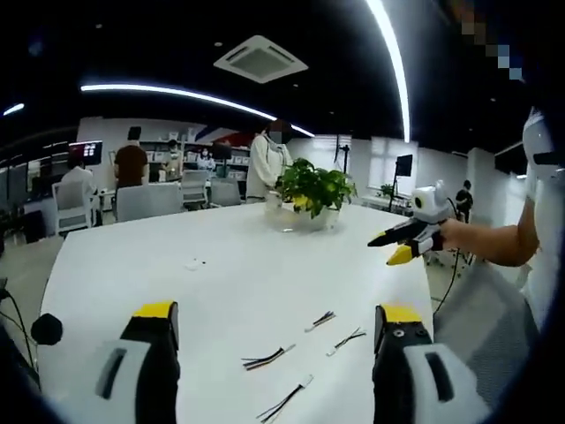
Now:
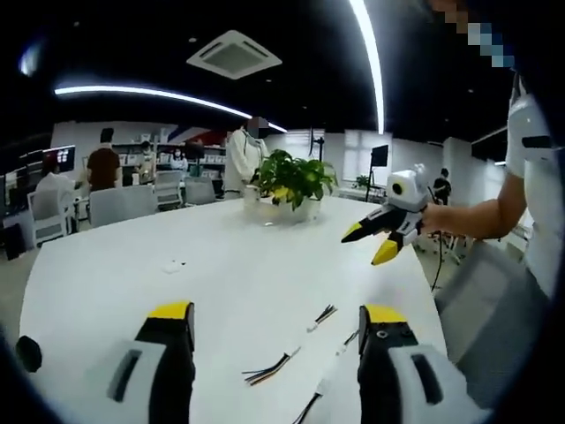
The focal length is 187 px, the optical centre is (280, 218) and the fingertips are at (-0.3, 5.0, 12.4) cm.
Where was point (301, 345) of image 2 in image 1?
[296, 343]
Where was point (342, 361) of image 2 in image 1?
[330, 361]
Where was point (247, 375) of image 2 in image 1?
[245, 361]
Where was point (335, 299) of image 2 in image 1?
[337, 305]
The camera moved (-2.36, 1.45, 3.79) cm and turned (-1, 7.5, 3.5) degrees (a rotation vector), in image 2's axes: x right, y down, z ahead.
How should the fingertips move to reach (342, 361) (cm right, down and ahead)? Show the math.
Same point in image 1: (330, 361)
Lens distortion: large, but it mostly cancels out here
Without the rotation = (330, 361) rotated by (1, -7.5, -3.5) degrees = (312, 350)
Parallax in x = 312 - 342 = -30 px
Pixels from centre = 312 - 280 = 32 px
Depth = (focal length · move right - pixels from centre · move ahead) / parallax = (187 · (-2.36) - 32 · 3.79) / (-30) = (-441.32 - 121.28) / (-30) = -562.6 / (-30) = 18.8 cm
Right of the camera ≈ 8.4 cm
Down from the camera ≈ 19.4 cm
Offset = (right, down, depth) - fingertips = (8.4, 19.4, 18.8) - (-0.3, 5.0, 12.4) = (8.7, 14.4, 6.4) cm
Is that point where the fingertips would close? no
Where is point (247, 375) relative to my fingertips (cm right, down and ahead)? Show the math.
Same point in image 1: (245, 361)
Lens distortion: too large to triangulate
Depth by eye ≈ 16.2 cm
Right of the camera ≈ -3.9 cm
Down from the camera ≈ 18.8 cm
Offset = (right, down, depth) - fingertips = (-3.9, 18.8, 16.2) - (-0.3, 5.0, 12.4) = (-3.6, 13.8, 3.8) cm
Is that point where the fingertips would close? no
